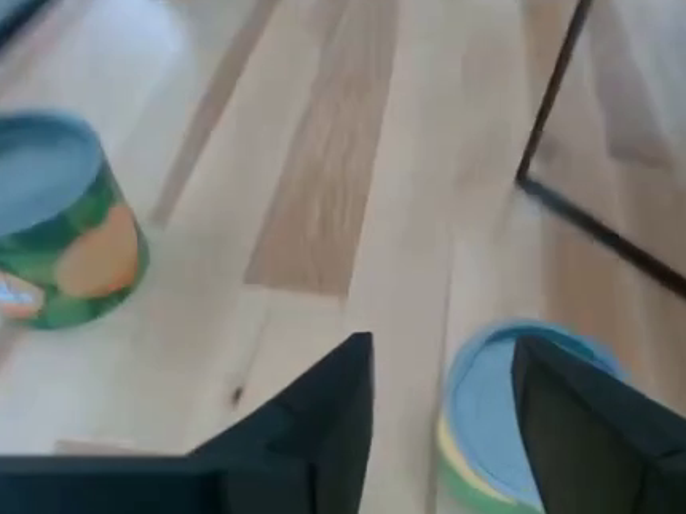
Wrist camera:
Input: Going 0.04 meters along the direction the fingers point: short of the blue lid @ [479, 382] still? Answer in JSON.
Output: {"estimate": true}
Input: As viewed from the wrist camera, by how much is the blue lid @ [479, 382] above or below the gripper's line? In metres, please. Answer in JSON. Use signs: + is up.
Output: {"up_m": -0.04}
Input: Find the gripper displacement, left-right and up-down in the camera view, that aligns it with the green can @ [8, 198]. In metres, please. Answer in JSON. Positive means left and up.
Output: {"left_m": 0.15, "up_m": 0.02}
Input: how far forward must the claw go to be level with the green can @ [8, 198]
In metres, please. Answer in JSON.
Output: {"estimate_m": 0.08}
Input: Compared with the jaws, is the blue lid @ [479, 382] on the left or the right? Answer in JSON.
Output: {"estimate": "right"}
